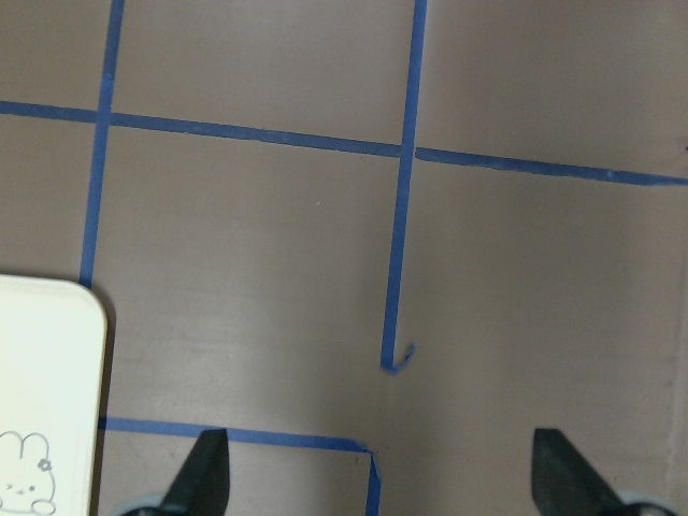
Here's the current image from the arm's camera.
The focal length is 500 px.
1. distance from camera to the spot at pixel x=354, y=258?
15.6 inches.
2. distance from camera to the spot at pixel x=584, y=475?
4.7 inches.
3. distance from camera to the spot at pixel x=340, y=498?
15.5 inches.
